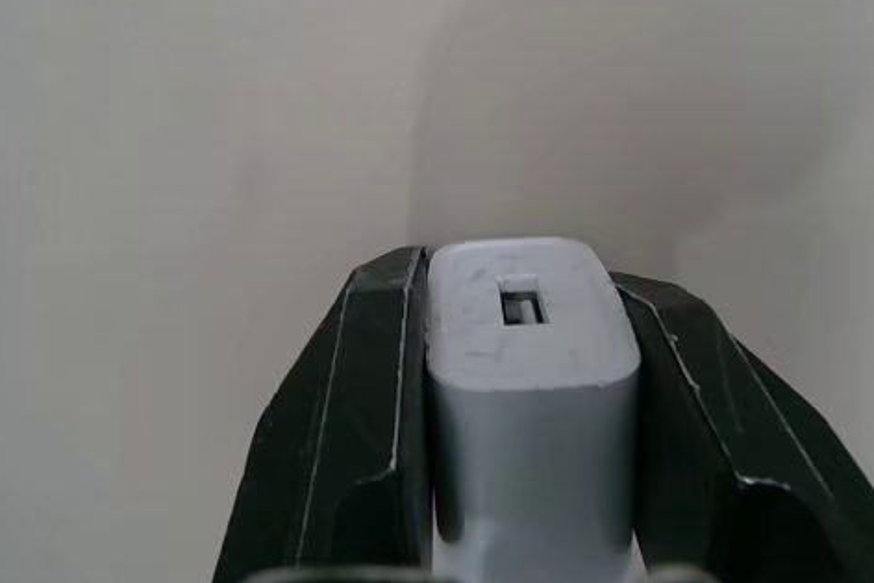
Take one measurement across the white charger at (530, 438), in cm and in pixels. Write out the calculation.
Physical size ~ 2.1 cm
Endpoints: (434, 438), (634, 438)
Size in the image = 634 - 434 = 200 px
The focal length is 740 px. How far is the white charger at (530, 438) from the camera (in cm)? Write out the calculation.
Distance = focal length * physical size / size in the image = 740 * 2.1 / 200 = 7.8 cm
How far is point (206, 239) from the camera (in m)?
0.10
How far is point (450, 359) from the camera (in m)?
0.08
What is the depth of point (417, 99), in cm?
10.4
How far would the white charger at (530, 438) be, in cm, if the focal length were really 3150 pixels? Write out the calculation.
Distance = focal length * physical size / size in the image = 3150 * 2.1 / 200 = 33.1 cm
